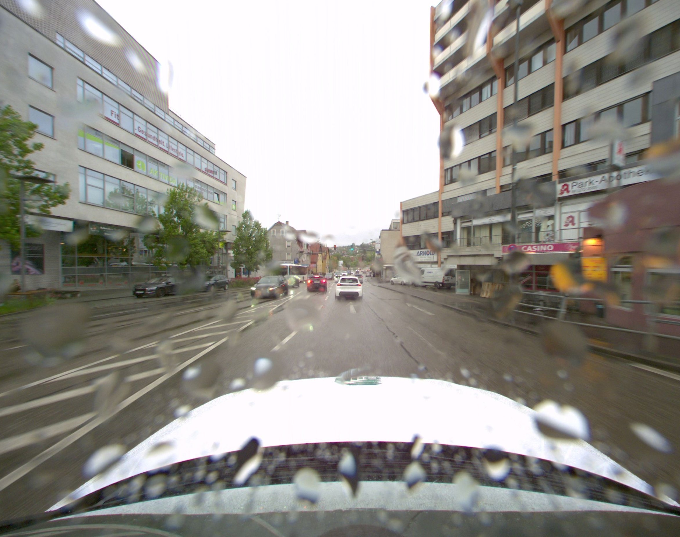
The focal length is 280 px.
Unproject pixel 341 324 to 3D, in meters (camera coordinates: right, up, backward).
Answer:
(0.06, -1.68, -8.51)

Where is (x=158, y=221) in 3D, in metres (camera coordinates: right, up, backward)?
(-17.86, 4.61, -28.95)

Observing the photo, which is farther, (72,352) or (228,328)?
(228,328)

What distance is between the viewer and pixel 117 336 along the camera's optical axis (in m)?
7.29

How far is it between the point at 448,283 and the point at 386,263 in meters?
31.2

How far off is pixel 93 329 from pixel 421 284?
93.6ft

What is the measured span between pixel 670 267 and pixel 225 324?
11538mm

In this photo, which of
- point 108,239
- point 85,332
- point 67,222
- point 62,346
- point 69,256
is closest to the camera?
point 62,346

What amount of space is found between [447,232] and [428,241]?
3.38 metres

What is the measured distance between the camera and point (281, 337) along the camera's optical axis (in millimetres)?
6733

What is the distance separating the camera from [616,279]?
309 inches

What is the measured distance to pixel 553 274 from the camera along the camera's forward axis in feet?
57.5

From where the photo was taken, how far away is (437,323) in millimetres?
8707

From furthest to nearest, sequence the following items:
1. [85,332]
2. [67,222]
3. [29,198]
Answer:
[67,222] > [29,198] > [85,332]

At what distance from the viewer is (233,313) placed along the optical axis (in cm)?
1163

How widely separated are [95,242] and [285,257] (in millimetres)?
42011

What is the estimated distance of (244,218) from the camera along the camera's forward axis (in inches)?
1877

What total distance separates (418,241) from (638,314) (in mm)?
31030

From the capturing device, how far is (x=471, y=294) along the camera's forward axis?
23105 mm

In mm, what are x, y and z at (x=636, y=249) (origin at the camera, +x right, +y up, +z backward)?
(7514, 472, -6759)

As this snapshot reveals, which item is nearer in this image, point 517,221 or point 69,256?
point 517,221

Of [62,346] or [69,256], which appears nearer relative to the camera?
[62,346]

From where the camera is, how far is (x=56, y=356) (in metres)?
5.70
